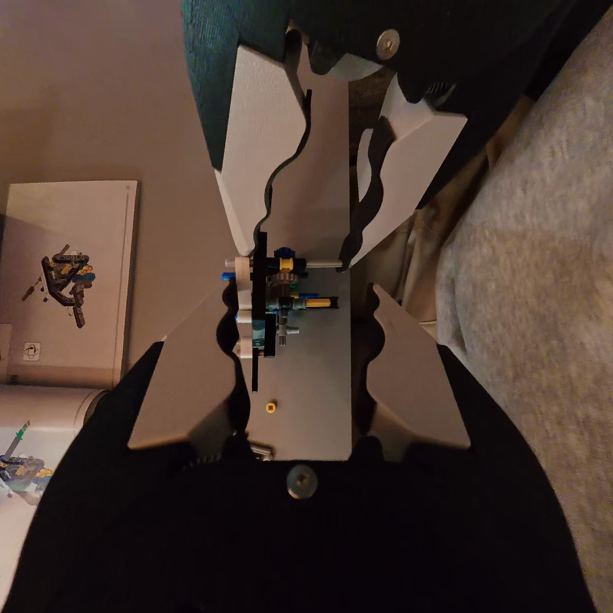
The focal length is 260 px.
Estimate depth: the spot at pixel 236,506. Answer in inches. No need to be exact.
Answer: 2
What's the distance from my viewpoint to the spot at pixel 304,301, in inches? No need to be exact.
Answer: 6
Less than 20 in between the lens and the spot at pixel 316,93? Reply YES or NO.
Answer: YES
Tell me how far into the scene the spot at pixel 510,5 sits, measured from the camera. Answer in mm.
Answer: 62
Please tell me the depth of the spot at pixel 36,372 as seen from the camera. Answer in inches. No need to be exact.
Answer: 9
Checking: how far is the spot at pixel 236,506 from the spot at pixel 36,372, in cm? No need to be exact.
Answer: 28
